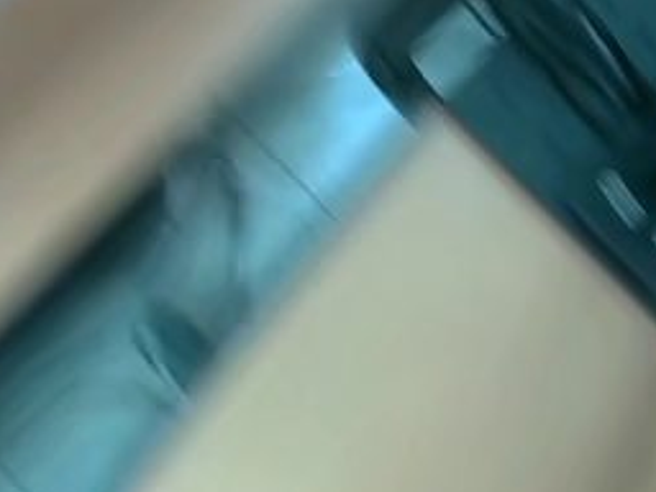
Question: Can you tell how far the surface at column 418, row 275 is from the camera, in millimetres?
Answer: I'd say 419 millimetres.

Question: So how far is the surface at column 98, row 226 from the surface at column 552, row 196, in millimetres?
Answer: Just about 186 millimetres.

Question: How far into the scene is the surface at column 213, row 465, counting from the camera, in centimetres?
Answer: 40.7 centimetres.

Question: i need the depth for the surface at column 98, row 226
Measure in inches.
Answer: The surface at column 98, row 226 sits about 16.5 inches away.

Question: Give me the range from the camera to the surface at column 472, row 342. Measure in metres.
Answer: Its depth is about 0.422 metres.

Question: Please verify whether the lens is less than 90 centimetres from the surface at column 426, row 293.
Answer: Yes

